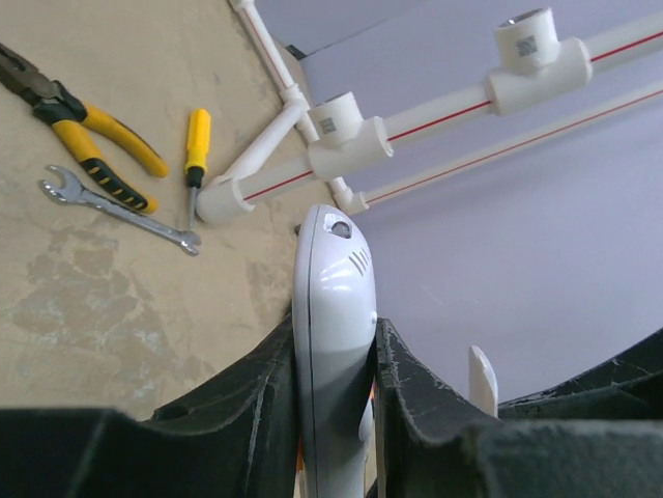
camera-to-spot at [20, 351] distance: 239 millimetres
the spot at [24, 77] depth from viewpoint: 284 millimetres
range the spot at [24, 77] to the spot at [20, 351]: 166 millimetres
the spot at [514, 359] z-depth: 762 millimetres
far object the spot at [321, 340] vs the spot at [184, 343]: the spot at [184, 343]
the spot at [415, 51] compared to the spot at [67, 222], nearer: the spot at [67, 222]
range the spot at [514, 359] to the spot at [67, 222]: 712 millimetres
